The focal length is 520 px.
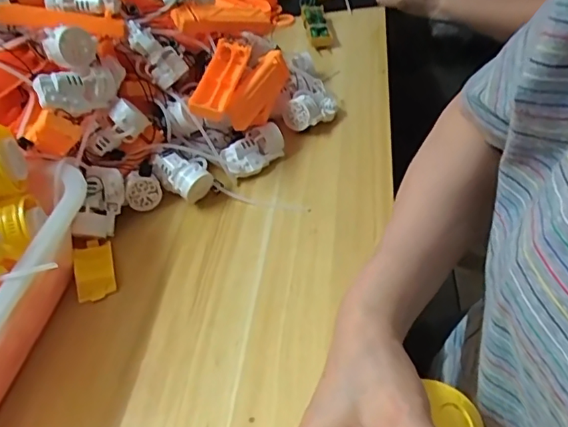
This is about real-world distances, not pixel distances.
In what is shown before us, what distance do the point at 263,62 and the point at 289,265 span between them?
0.764 feet

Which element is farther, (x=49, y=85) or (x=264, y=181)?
(x=264, y=181)

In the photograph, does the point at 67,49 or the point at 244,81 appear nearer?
the point at 67,49

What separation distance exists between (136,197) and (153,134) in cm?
6.6

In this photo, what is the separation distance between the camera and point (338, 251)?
0.46 meters

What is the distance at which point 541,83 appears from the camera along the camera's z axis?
0.838ft

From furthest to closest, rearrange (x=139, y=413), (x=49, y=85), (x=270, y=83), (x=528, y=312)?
(x=270, y=83)
(x=49, y=85)
(x=139, y=413)
(x=528, y=312)

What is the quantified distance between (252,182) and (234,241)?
8.0 centimetres

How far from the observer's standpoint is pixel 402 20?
886 millimetres

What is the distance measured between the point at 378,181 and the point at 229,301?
19.8 cm

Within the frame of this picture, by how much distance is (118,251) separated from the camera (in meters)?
0.48

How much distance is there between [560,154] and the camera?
27.8 centimetres

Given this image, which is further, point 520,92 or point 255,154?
point 255,154

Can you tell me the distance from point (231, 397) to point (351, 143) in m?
0.31

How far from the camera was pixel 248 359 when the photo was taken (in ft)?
1.26

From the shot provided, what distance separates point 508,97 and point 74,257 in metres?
0.37

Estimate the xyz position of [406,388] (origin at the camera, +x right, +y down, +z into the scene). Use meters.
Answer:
(0.058, 0.083, 0.244)

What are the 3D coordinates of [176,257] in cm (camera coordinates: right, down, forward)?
(-9.8, 4.0, 47.2)

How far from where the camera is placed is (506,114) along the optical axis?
0.32m

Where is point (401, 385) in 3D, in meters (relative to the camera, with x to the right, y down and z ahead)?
(0.056, 0.082, 0.246)

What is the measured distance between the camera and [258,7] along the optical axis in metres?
0.82

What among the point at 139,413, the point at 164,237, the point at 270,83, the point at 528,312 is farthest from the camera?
the point at 270,83

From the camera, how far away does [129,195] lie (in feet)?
1.64
